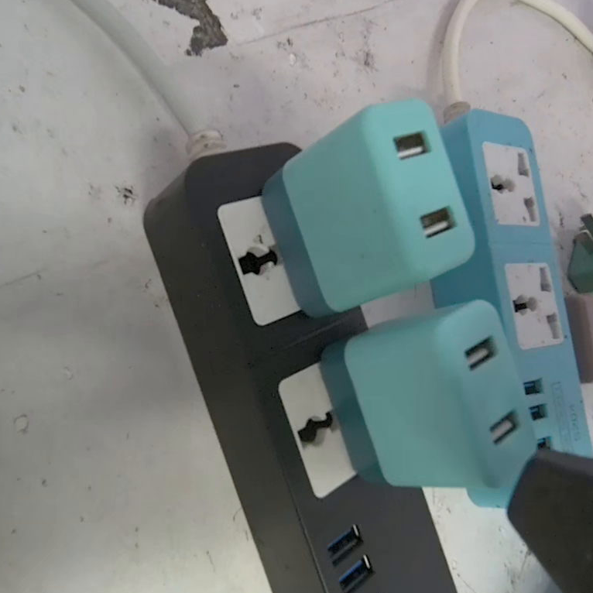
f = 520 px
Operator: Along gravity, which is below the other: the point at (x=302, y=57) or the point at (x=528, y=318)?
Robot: The point at (x=302, y=57).
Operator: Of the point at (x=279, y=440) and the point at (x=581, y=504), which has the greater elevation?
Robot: The point at (x=581, y=504).
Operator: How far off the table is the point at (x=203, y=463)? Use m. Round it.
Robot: 0.00 meters.
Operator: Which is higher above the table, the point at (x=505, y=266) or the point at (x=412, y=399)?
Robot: The point at (x=412, y=399).
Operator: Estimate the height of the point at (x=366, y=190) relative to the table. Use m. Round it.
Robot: 0.07 meters.
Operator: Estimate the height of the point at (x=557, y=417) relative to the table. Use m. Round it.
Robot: 0.03 meters.
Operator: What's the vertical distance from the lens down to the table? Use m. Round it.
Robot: 0.15 meters.
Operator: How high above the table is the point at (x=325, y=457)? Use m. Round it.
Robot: 0.03 meters.
